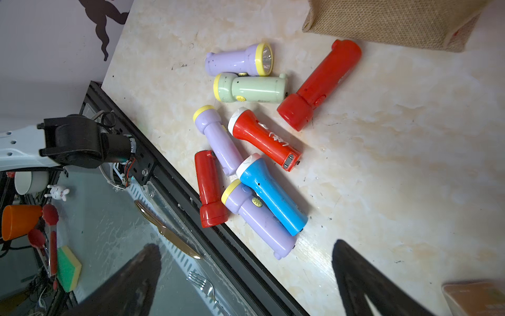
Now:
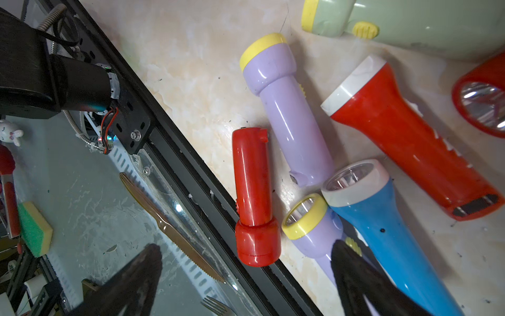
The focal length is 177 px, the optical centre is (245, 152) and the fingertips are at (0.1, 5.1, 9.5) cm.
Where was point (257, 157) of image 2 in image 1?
[206, 165]
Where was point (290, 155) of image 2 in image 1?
[220, 159]
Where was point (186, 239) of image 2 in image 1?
[177, 235]
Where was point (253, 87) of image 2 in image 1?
[200, 130]
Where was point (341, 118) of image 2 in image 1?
[236, 135]
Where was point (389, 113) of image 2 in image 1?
[250, 128]
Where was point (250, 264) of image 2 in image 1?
[206, 226]
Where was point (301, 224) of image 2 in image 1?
[226, 192]
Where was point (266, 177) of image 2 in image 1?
[213, 176]
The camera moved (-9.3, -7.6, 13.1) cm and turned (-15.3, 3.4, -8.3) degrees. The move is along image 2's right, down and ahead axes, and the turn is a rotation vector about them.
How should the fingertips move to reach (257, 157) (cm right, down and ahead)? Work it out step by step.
In image 1: (206, 165)
Lens distortion: small
Without the rotation = (206, 165) rotated by (15.3, -3.4, 8.3) degrees = (196, 110)
Disparity in x = 196 - 257 = -61 px
Pixels from centre = 196 - 245 = -49 px
Depth = (focal length · move right - pixels from centre · move ahead) / disparity = (177 · (-9.3) - (-49) · 13.1) / (-61) = (-1646.1 - (-641.9)) / (-61) = -1004.2 / (-61) = 16.5 cm
Right of the camera = (x - centre x) · depth / focal length = (257 - 245) · 16.5 / 177 = 1.1 cm
Down from the camera = (y - centre y) · depth / focal length = (157 - 152) · 16.5 / 177 = 0.5 cm
From the fingertips = (right, down, depth) - fingertips = (1.1, 0.5, 16.5) - (0.1, 5.1, 9.5) = (1.0, -4.6, 7.0) cm
Between the fingers? no
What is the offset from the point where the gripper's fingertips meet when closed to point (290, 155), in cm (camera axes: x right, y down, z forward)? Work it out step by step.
In image 1: (220, 159)
Lens distortion: small
Without the rotation = (220, 159) rotated by (15.3, -3.4, 8.3) degrees = (211, 106)
Disparity in x = 211 - 290 = -79 px
Pixels from centre = 211 - 245 = -34 px
Depth = (focal length · move right - pixels from centre · move ahead) / disparity = (177 · (-9.3) - (-34) · 13.1) / (-79) = (-1646.1 - (-445.4)) / (-79) = -1200.7 / (-79) = 15.2 cm
Right of the camera = (x - centre x) · depth / focal length = (290 - 245) · 15.2 / 177 = 3.9 cm
Down from the camera = (y - centre y) · depth / focal length = (155 - 152) · 15.2 / 177 = 0.3 cm
From the fingertips = (right, down, depth) - fingertips = (3.9, 0.3, 15.2) - (0.1, 5.1, 9.5) = (3.8, -4.8, 5.7) cm
Between the fingers? no
